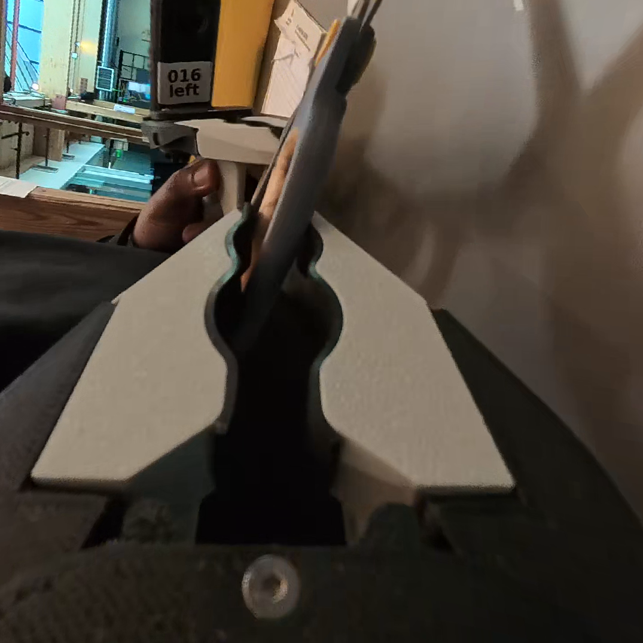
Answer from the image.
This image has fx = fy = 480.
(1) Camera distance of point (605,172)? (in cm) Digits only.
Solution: 13.0
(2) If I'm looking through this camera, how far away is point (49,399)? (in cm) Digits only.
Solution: 7.3
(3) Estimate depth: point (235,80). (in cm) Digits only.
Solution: 51.0
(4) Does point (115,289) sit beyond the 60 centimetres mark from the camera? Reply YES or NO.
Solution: NO
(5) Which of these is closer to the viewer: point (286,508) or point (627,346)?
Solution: point (627,346)
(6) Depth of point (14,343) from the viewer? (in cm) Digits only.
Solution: 22.6
